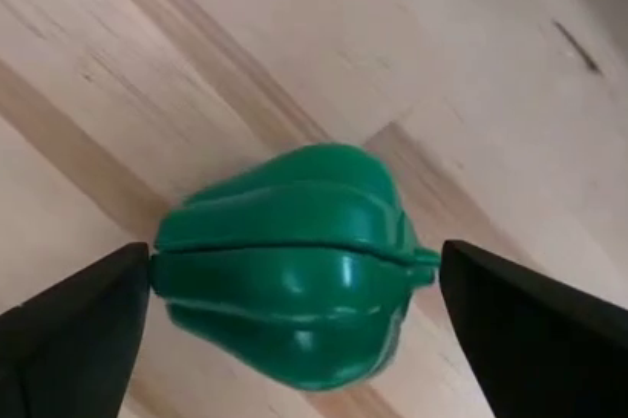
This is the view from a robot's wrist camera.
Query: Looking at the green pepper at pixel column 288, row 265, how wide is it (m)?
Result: roughly 0.049 metres
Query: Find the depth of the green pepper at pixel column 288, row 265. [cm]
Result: roughly 8.8 centimetres
